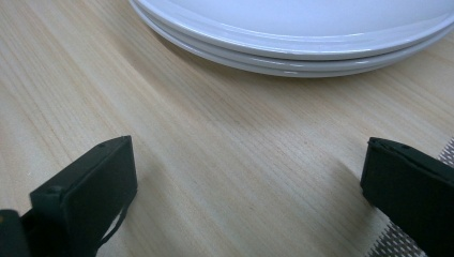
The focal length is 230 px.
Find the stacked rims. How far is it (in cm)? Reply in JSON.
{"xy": [299, 48], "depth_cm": 9.3}
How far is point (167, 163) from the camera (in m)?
0.102
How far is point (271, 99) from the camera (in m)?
0.117
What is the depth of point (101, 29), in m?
0.141
